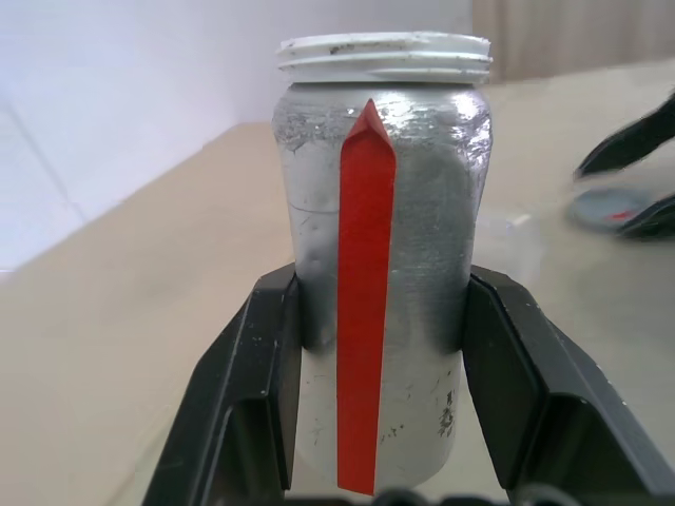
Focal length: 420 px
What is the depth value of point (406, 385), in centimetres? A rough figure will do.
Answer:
~9 centimetres
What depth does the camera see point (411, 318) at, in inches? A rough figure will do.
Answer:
~3 inches
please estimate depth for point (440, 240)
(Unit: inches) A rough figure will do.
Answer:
~3 inches
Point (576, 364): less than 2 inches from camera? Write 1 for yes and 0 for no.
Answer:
0
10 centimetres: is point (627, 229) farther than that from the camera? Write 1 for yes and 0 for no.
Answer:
1
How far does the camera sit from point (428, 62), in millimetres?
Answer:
~66 millimetres
